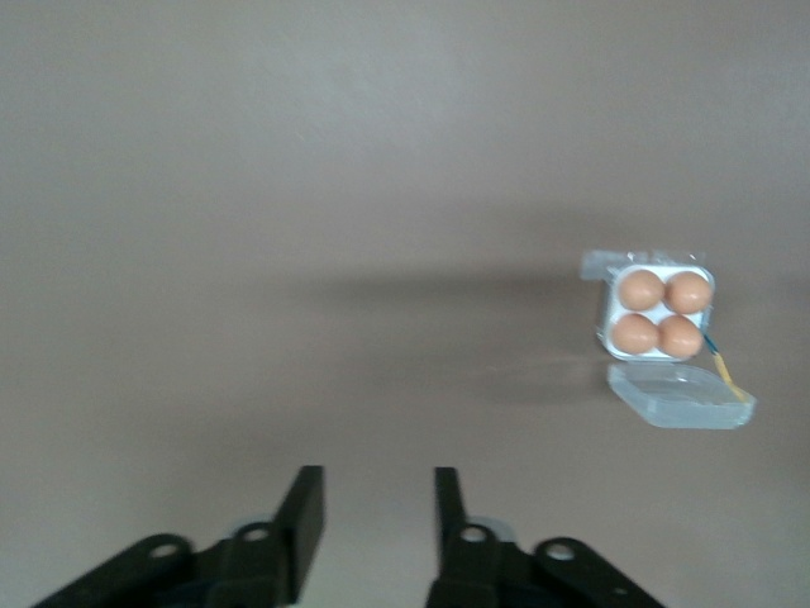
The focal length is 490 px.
- Tell me the distance from the camera to the egg located at (639, 288). Measure in cm.
- 47.4 cm
- Before I pick it up, is the egg located at (639, 288) wider than 8.9 cm?
- nope
